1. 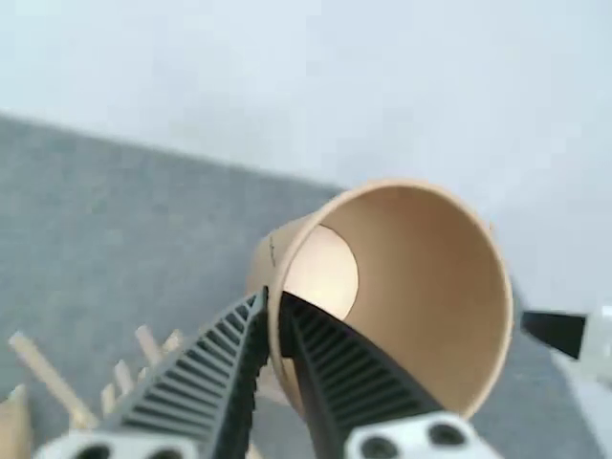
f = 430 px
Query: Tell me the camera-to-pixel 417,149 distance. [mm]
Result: 641 mm
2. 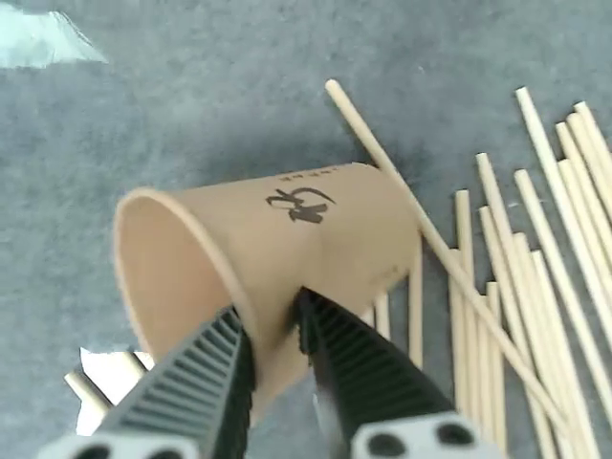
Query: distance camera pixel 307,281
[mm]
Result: 126 mm
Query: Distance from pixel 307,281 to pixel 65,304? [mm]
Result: 125 mm
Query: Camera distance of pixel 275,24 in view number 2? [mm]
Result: 191 mm
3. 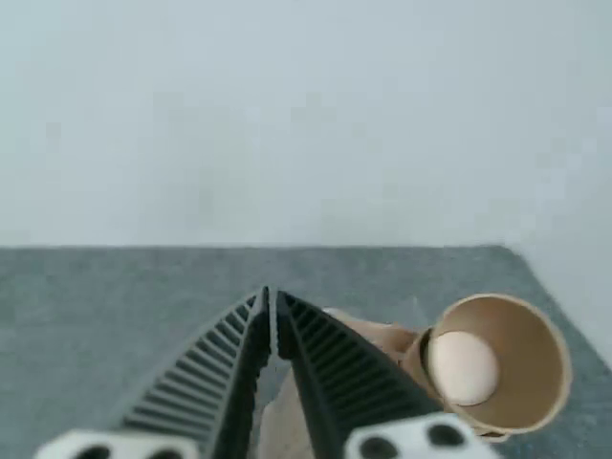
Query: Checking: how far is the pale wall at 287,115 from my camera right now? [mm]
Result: 464 mm
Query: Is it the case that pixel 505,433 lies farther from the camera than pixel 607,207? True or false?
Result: false
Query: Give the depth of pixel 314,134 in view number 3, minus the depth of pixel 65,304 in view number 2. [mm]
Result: 302 mm
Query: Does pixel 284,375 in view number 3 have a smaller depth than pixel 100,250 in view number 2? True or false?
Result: false
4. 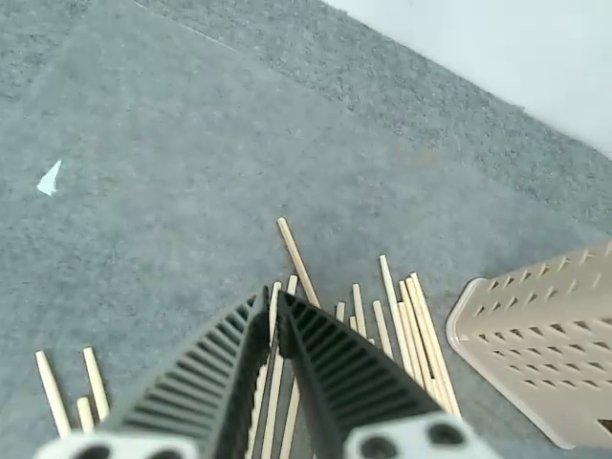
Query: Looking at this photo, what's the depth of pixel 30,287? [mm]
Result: 254 mm
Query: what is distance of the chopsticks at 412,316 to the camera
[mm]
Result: 335 mm
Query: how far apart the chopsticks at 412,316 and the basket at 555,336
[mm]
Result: 99 mm
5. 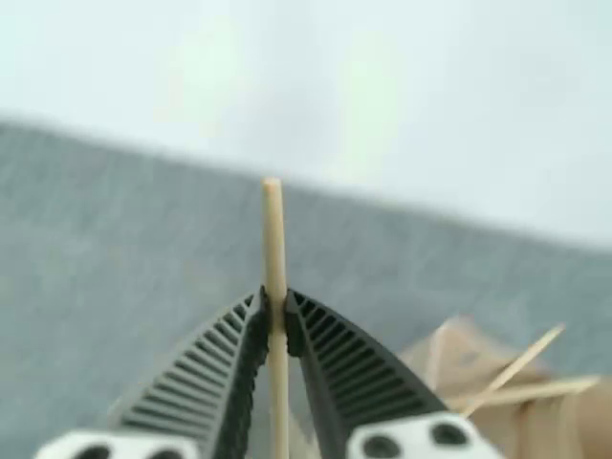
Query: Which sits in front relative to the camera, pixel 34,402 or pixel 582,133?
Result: pixel 34,402
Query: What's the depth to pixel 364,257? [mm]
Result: 472 mm
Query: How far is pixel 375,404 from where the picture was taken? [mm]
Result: 85 mm
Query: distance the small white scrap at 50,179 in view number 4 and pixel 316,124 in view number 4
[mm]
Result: 203 mm
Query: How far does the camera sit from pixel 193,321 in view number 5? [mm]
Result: 369 mm
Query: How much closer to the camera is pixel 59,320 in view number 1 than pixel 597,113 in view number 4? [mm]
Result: 101 mm
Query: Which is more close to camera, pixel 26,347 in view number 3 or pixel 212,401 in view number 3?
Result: pixel 212,401 in view number 3
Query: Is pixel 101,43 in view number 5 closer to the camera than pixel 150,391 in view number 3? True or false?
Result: false
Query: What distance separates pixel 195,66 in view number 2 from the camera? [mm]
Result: 189 mm
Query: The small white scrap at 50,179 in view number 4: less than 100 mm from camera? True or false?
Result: false
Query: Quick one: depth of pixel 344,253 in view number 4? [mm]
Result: 335 mm
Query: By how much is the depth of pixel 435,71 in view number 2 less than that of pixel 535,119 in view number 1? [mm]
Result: 448 mm
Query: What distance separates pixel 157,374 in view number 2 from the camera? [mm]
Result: 92 mm
